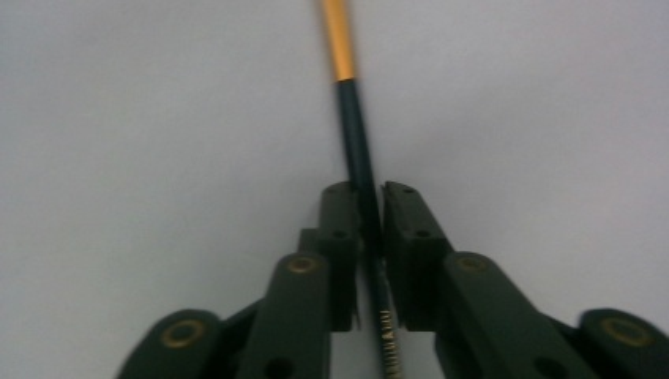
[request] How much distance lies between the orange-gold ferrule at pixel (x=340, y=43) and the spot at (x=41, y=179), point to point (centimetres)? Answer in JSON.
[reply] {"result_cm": 9.7}
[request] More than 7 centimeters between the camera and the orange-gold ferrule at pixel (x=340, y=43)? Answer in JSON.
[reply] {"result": true}
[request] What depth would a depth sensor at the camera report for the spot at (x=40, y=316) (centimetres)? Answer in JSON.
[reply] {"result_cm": 10.3}
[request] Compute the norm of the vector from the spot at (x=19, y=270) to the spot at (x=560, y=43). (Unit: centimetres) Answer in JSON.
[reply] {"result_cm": 18.5}
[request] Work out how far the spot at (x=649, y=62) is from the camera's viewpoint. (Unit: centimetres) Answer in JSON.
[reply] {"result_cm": 11.7}
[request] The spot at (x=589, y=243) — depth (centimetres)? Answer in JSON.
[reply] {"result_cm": 12.0}
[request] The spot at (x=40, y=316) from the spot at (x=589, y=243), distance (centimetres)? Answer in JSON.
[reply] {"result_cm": 18.1}
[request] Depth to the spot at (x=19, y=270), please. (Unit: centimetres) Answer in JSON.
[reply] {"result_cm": 10.1}
